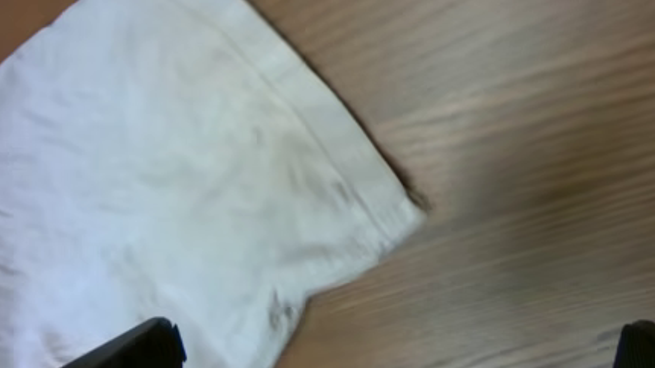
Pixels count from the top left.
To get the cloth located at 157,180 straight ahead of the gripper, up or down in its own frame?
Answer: down
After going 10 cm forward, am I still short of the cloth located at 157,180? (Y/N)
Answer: Y
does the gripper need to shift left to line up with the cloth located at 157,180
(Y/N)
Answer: Y
